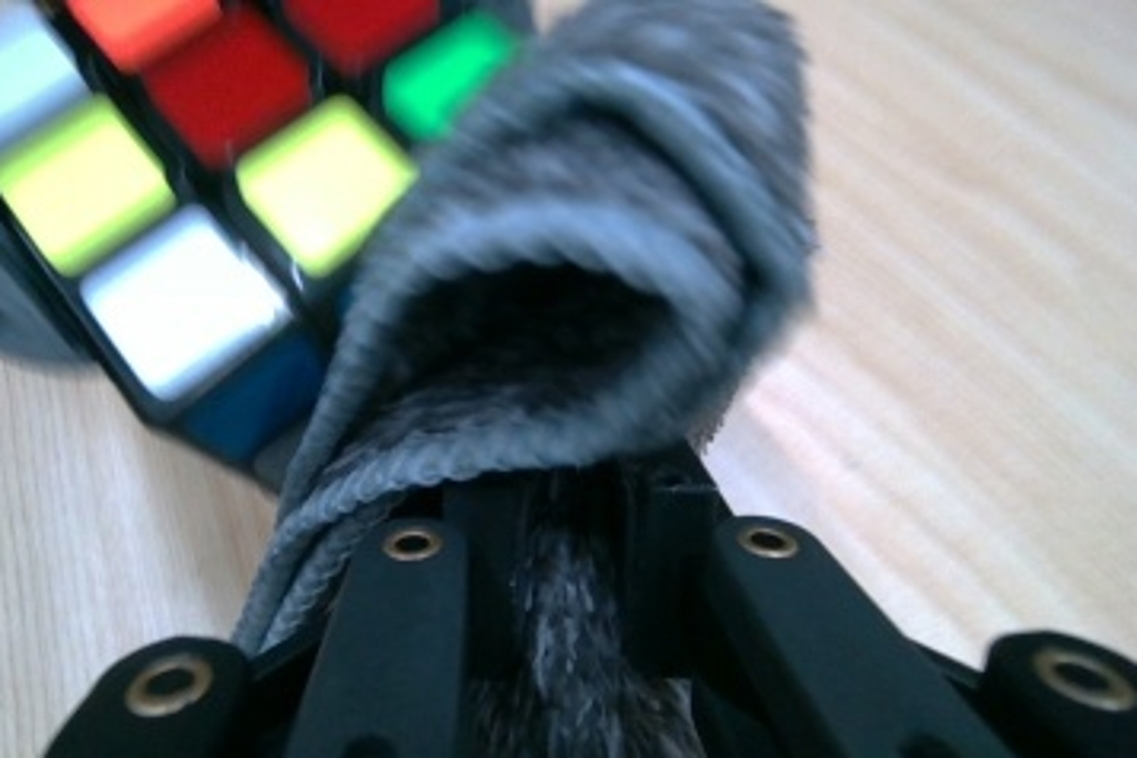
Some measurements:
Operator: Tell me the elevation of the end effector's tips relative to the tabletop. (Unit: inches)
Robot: 2.4
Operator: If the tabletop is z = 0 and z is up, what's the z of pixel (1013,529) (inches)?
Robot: 0.0
